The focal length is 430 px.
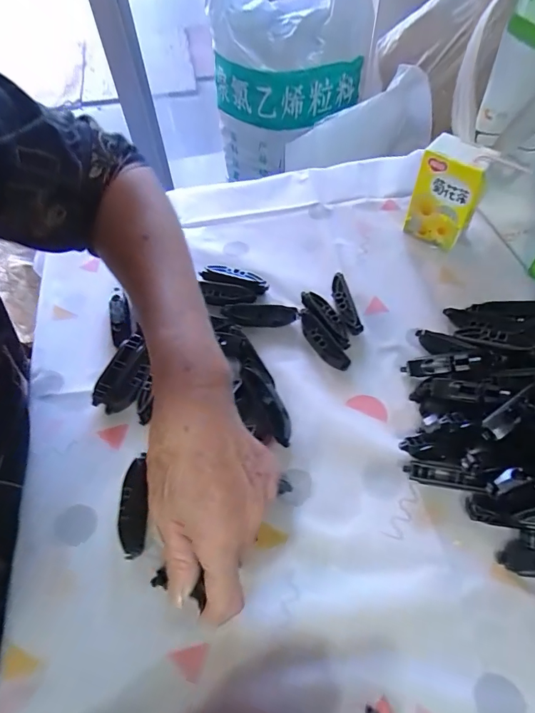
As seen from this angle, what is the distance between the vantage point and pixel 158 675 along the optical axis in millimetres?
287

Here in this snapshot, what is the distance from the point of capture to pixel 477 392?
0.365 meters

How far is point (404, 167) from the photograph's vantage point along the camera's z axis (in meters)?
0.575

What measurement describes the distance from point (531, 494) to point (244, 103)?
0.936m

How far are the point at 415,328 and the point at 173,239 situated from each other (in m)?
0.259

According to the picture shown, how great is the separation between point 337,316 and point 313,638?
0.917 feet

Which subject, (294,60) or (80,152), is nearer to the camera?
(80,152)

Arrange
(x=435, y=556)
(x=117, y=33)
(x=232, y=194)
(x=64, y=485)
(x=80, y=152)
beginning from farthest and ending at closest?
(x=117, y=33) > (x=232, y=194) > (x=64, y=485) > (x=435, y=556) > (x=80, y=152)

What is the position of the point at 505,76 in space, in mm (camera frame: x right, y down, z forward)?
(221, -260, 397)

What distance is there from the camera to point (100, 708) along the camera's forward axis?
279 millimetres

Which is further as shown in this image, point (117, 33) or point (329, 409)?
point (117, 33)

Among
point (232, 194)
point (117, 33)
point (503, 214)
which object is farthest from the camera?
point (117, 33)

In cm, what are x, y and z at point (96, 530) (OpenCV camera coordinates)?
(-13.9, 14.1, 34.8)

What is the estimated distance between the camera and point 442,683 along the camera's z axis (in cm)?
28.4

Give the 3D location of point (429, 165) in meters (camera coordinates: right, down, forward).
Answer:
(0.169, -0.200, 0.446)

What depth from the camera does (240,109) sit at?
95.3 centimetres

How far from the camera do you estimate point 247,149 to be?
101.2 centimetres

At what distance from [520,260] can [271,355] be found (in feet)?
0.983

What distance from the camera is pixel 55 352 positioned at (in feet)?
1.441

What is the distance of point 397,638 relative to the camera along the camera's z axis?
296mm

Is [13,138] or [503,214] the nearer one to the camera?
[13,138]

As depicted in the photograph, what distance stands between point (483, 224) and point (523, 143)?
100mm

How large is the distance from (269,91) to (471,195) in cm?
61.5
